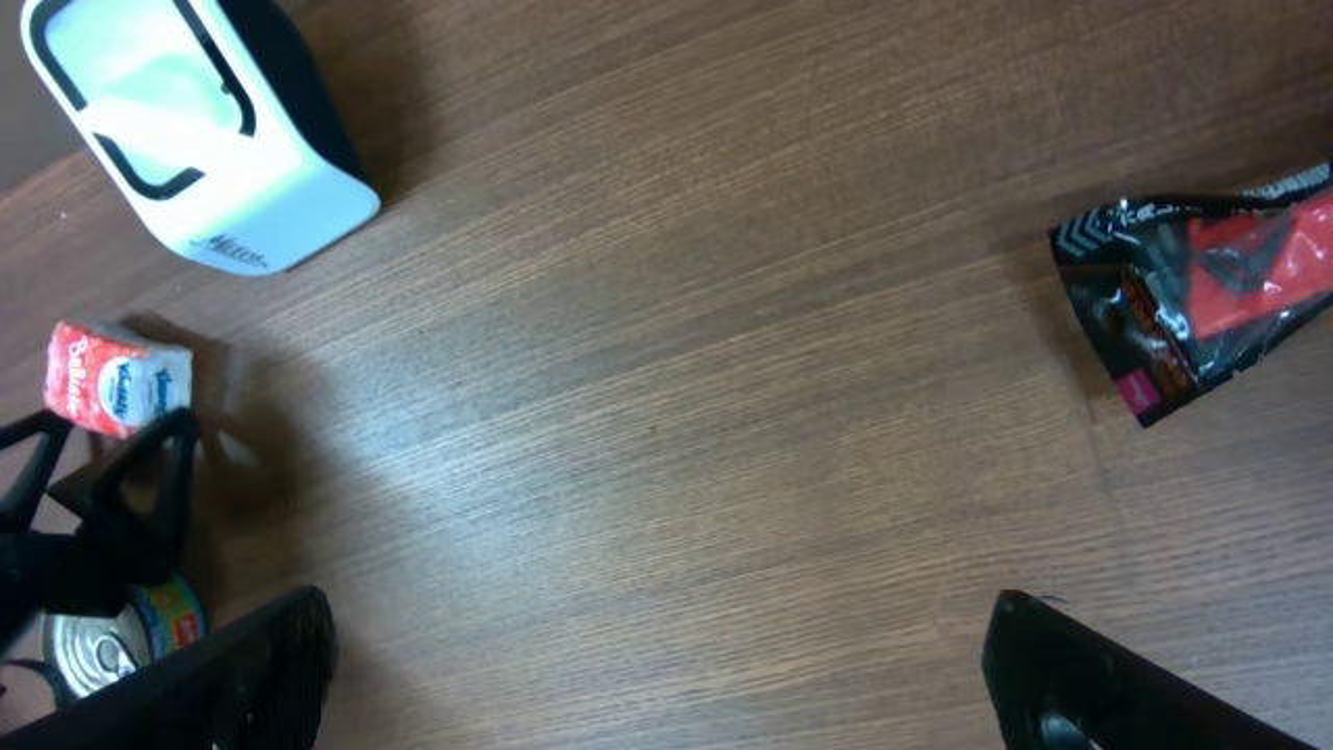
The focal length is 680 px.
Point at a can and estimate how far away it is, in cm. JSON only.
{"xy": [98, 648], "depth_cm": 34.6}
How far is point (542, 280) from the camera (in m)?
0.32
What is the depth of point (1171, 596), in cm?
25.4
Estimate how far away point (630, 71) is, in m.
0.30
